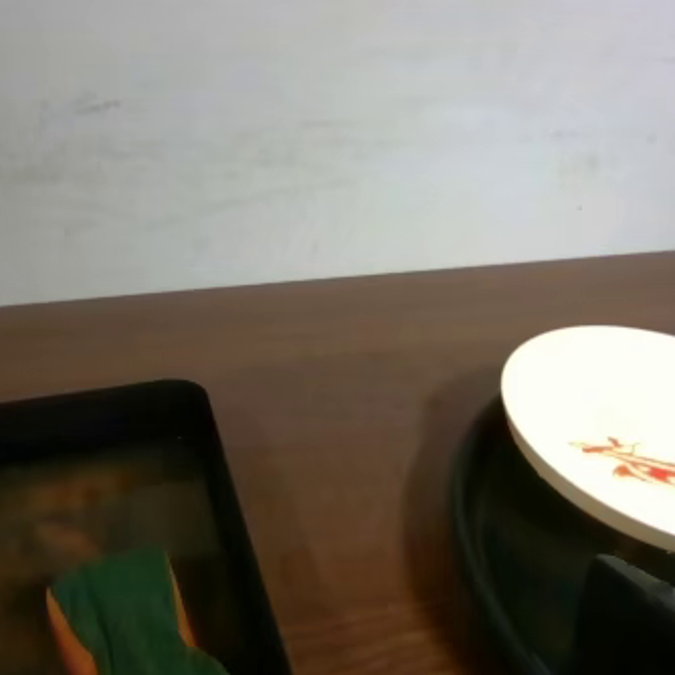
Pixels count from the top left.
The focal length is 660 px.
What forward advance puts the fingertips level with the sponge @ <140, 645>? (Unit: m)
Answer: ~0.105 m.
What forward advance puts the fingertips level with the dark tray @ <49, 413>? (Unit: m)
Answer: ~0.263 m.
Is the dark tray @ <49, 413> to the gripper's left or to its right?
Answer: Left.
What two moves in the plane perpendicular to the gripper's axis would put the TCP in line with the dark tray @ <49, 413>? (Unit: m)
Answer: 0.125 m to the left, 0.123 m down.
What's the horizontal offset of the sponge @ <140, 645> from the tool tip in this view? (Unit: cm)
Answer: 4.6 cm to the left.
